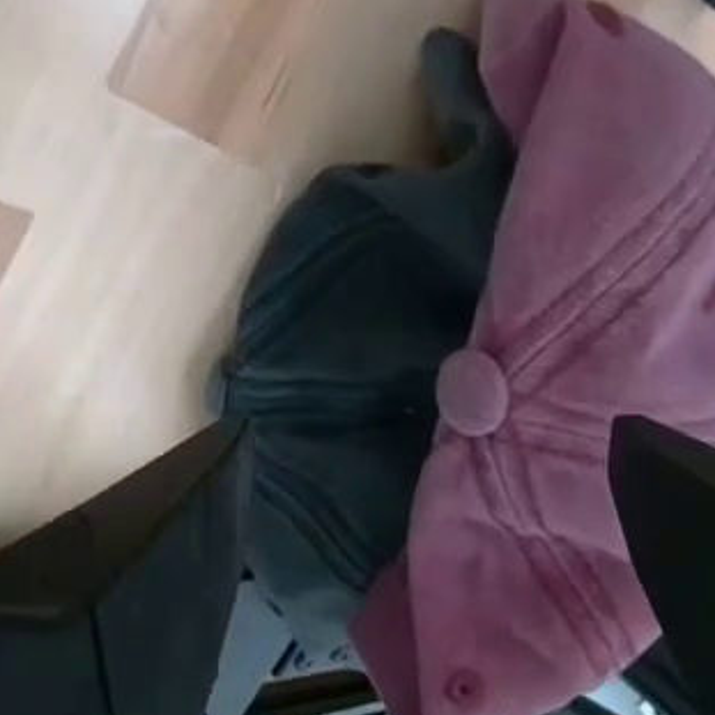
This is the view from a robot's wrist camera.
Input: After exchanging the two side halves of this picture, would the left half contain the hat near (500,624)?
a: no
b: yes
Output: b: yes
Input: Should a rope on the top button near (470,375) be pulled leftwards to centre it in the frame?
a: yes
b: no
Output: a: yes
Input: To push the top button near (470,375) off the farther of the photo's left and right edges, which side of it do I poke, left or right?
a: right
b: left
Output: a: right
